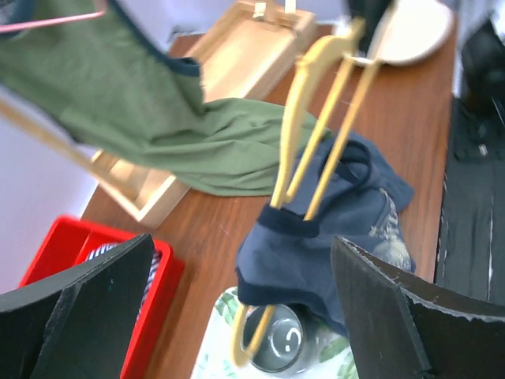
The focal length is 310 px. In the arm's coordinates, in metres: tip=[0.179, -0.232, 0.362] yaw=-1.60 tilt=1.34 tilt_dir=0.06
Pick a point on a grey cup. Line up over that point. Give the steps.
Grey cup: at (288, 339)
Spot straight below the gripper: (299, 289)
Offset right in the image ≈ -0.059 m
Offset up in the image ≈ -0.033 m
Image right, in the arm's axes = (cos(yaw), sin(yaw)) = (cos(-1.60), sin(-1.60)) = (-0.029, -1.000)
Image up, in the arm's axes = (-sin(yaw), cos(yaw)) = (1.000, -0.029)
Move = offset right * image right + offset up * image up = -0.059 * (-0.029, -1.000) + (-0.033) * (1.000, -0.029) = (-0.031, 0.060) m
Goal = tip + move = (0.179, -0.232) + (-0.031, 0.060) = (0.148, -0.172) m
Length of the move = sqrt((-0.031)^2 + 0.060^2) = 0.068 m
Lined up before the move (within 0.02 m)? 0.068 >= 0.02, so no
